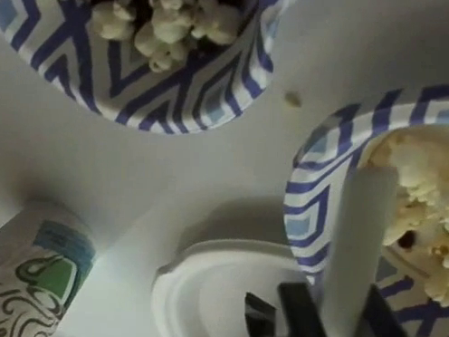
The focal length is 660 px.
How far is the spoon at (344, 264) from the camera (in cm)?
14.5
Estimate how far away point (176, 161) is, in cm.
35.9
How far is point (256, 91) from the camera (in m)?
0.25
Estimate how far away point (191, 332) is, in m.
0.47
